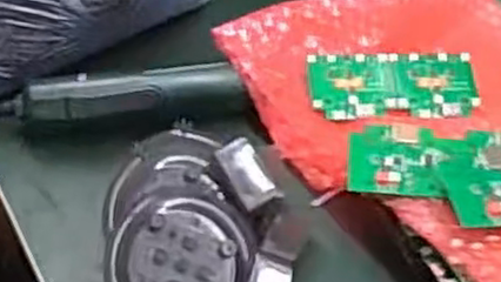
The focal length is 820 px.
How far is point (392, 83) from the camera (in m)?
0.580
